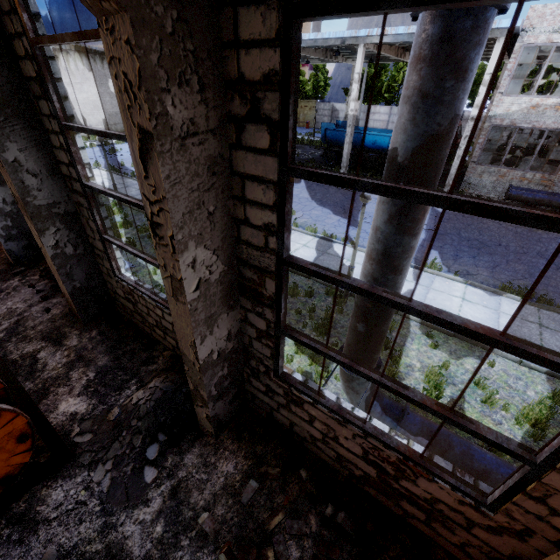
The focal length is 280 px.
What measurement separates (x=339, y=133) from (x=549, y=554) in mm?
24048

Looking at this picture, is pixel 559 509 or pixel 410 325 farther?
pixel 410 325

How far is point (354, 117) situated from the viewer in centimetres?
1888

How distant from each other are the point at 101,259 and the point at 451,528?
7648 mm

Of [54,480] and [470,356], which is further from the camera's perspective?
[470,356]

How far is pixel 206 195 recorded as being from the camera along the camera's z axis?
9.09 ft

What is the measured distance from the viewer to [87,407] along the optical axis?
5.28 meters

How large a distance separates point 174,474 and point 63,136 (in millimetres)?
5879

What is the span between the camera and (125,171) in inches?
823

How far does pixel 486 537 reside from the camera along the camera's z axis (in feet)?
10.4

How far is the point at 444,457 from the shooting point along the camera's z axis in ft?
14.4

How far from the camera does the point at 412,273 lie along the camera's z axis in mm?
10242

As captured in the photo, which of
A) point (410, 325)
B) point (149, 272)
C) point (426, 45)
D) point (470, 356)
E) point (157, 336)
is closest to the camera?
point (426, 45)

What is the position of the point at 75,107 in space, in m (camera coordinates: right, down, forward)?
(-21.79, -18.43, 29.86)

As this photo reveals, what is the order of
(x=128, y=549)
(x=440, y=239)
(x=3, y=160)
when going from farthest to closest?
(x=440, y=239) > (x=3, y=160) > (x=128, y=549)

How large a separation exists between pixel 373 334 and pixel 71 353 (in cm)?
640

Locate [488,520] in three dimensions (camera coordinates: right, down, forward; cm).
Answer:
(225, 260, 303)

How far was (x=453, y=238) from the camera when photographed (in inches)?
504

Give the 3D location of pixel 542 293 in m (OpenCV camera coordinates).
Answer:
(8.85, 0.46, 9.42)

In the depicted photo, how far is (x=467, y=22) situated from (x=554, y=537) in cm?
460

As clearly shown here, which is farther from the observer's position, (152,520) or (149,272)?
(149,272)

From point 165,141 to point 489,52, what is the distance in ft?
94.5

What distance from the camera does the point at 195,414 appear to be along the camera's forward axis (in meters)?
5.12
